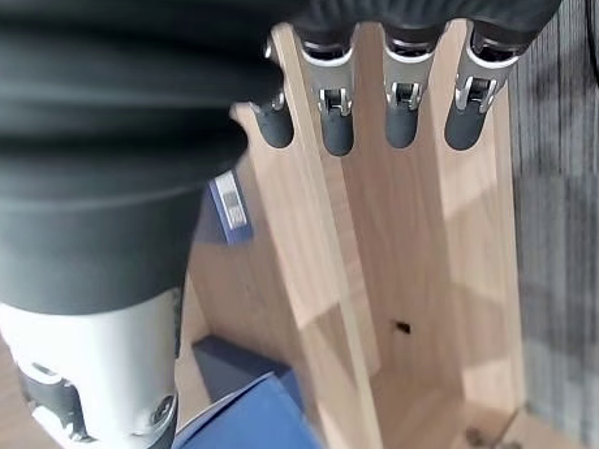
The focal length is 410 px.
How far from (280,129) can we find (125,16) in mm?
132

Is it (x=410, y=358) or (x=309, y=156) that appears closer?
(x=309, y=156)

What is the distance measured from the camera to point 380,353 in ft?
3.201

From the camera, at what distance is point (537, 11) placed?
0.084 meters

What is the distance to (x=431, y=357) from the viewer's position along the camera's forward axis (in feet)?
2.847

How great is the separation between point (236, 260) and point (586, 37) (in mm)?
596

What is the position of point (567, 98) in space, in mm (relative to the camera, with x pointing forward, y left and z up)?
(621, -417, 196)

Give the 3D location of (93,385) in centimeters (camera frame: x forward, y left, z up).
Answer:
(6.6, 3.2, -2.5)

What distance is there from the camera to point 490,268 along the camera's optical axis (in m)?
0.722

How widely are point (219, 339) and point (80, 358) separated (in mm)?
654

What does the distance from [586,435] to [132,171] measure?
0.983 metres

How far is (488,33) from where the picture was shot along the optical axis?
112 millimetres

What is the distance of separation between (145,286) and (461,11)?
7.7cm

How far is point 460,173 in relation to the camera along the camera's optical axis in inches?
27.69

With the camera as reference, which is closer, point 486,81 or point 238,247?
point 486,81

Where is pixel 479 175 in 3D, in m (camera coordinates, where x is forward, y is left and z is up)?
(0.685, -0.309, 0.085)

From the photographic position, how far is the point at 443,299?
0.802 m

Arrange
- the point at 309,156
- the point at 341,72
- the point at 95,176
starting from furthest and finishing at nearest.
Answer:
1. the point at 309,156
2. the point at 341,72
3. the point at 95,176

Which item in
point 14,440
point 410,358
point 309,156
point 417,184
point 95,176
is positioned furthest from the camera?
point 410,358

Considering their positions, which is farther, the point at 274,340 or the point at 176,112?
the point at 274,340

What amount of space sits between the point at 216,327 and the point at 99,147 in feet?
2.162

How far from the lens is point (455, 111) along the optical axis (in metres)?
0.159

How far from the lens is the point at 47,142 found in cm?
4.8
